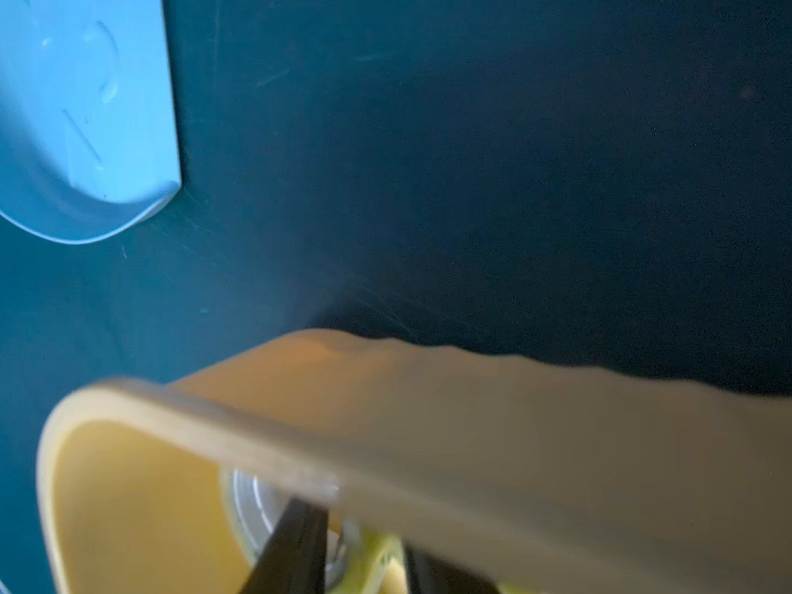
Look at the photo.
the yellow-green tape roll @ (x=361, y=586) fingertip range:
23 millimetres
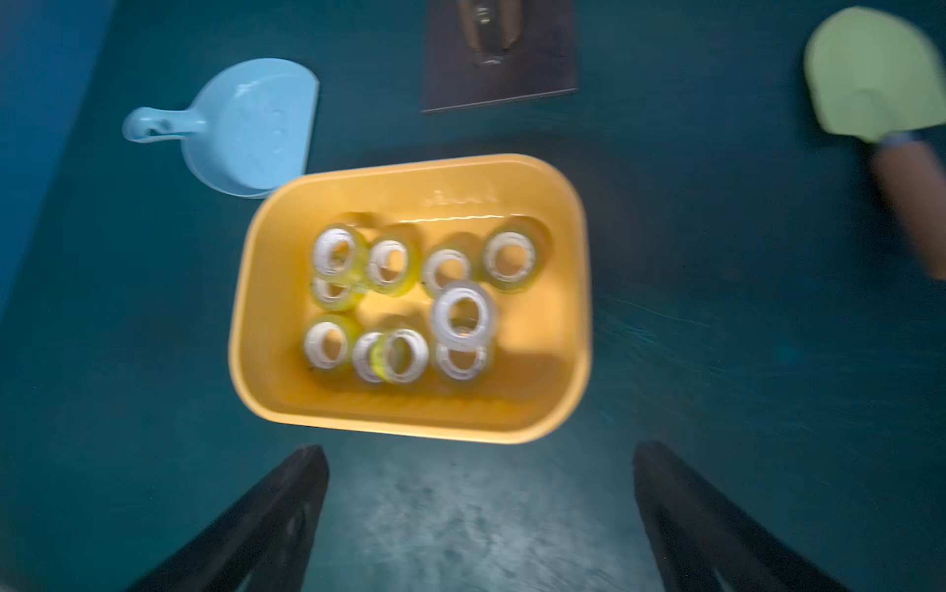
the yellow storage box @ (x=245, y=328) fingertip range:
225 millimetres
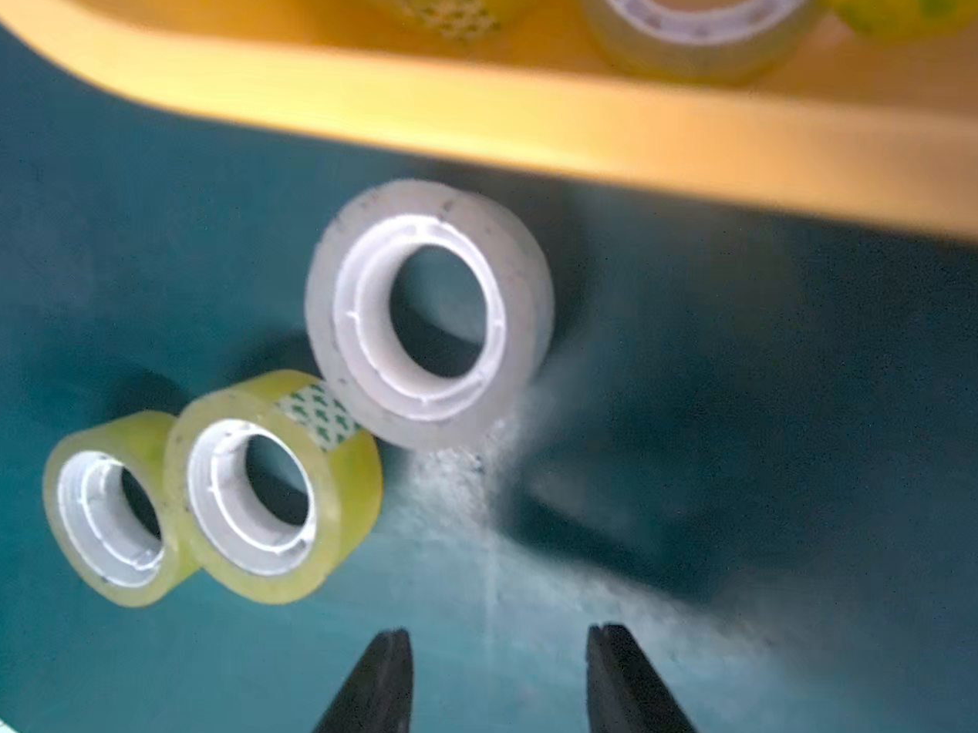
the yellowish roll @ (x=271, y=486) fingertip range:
74 millimetres
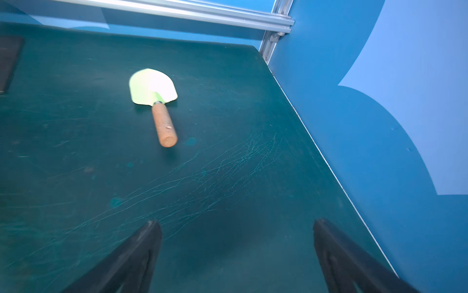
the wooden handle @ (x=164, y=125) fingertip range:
204 millimetres
